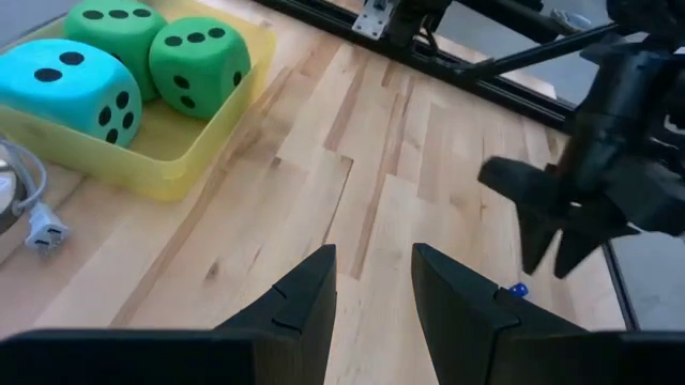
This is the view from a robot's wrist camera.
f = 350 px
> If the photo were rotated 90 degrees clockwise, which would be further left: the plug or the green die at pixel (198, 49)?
The plug.
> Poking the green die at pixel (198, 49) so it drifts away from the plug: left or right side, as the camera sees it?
Left.
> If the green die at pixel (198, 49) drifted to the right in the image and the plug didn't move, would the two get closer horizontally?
No.
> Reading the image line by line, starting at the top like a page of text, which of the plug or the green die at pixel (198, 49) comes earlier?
The green die.
